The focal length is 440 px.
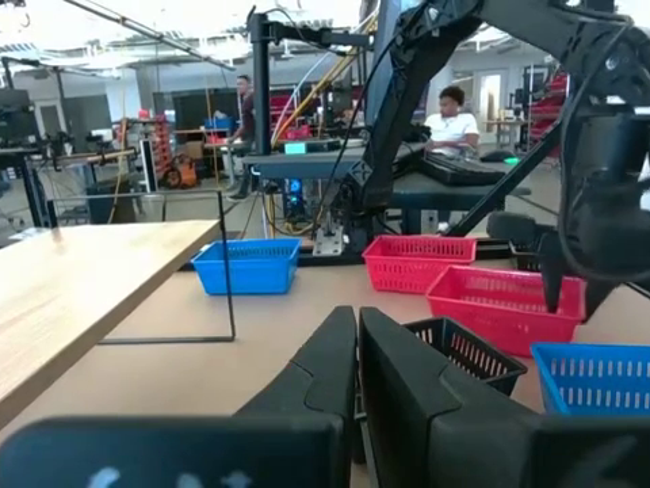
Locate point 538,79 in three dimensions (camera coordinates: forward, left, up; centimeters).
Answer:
(333.7, -161.0, 124.4)

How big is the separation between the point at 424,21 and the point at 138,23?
4.048 m

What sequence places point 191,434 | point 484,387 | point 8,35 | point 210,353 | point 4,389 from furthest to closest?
point 8,35, point 210,353, point 4,389, point 484,387, point 191,434

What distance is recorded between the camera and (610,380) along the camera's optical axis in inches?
15.04

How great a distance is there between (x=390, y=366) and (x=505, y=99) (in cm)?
382.2

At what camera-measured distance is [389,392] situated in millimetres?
75

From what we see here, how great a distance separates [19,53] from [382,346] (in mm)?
4842

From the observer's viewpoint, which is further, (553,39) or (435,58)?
(435,58)

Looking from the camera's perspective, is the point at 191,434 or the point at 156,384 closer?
the point at 191,434

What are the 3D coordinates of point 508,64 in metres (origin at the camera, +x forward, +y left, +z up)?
(3.386, -1.405, 1.377)

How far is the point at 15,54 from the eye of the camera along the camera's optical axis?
3746 mm

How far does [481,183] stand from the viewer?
3.073 ft

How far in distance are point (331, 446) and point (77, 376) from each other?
0.544 m

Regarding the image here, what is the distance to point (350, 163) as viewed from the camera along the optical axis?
78.7cm

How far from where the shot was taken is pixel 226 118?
3999mm

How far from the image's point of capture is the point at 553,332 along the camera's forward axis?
0.466 meters

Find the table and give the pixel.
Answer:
(327, 301)

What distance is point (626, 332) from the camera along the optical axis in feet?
1.726
